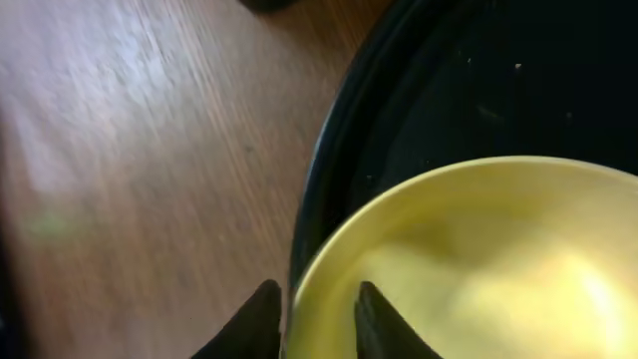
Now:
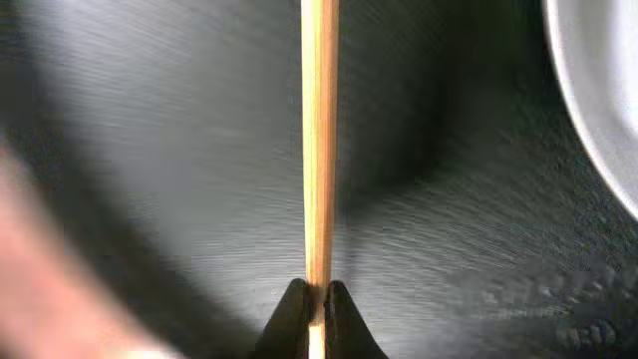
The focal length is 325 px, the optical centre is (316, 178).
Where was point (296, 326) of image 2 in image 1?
on the gripper
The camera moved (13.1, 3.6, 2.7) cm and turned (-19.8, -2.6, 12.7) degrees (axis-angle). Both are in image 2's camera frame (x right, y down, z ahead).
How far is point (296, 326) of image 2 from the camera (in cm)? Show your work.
In image 1: it moves with the camera, so can't triangulate
Estimated depth ≈ 6.6 cm
